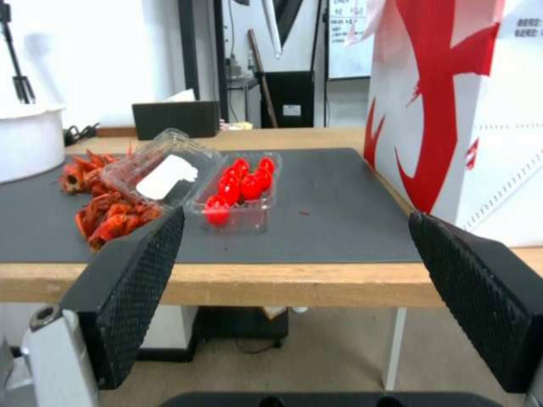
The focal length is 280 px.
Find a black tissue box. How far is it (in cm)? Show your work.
Pixel: (195, 117)
Endpoints: (134, 121), (218, 118)
Apparent size = √((218 − 134)² + (121 − 118)²) = 84 px
Physical size ≈ 23.6 cm
Depth = focal length × physical size / apparent size = 280 × 23.6 / 84 = 78.7 cm
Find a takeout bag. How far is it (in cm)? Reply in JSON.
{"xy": [455, 122], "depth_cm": 26.7}
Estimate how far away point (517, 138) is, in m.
0.251
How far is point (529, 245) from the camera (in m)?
0.279
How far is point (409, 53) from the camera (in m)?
0.331
